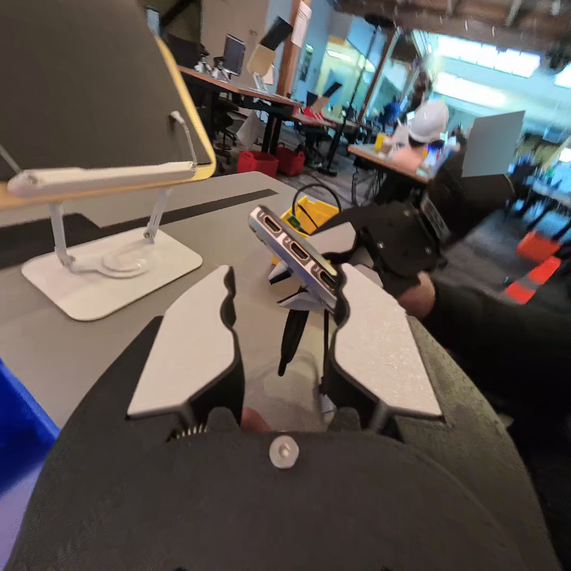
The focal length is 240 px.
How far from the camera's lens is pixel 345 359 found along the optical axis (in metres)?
0.073

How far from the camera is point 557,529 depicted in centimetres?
21.0

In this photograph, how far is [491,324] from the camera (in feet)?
0.946

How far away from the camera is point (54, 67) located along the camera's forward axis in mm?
270

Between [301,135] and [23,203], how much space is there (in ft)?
16.857

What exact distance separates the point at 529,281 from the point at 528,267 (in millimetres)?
2898

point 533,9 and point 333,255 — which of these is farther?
point 533,9

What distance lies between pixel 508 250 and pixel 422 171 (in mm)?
3058

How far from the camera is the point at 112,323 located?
0.335m

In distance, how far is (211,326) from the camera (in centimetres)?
8.5

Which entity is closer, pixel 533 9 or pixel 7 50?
pixel 7 50

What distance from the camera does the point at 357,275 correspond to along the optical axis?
113mm

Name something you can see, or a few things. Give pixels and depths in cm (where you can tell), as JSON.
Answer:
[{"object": "thin black cable", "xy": [316, 185]}, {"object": "white stand", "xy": [114, 272], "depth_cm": 39.2}, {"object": "dark board", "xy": [77, 86], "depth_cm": 28.3}, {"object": "grey table", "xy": [92, 340], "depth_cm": 31.0}]

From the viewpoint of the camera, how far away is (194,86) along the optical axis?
239.2cm

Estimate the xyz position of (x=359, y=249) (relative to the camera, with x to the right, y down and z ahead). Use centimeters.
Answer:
(7.4, -3.5, 23.9)

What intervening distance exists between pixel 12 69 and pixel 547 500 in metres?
0.679

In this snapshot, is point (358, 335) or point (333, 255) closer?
point (358, 335)

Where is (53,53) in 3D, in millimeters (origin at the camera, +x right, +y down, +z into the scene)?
(-264, -263, 272)
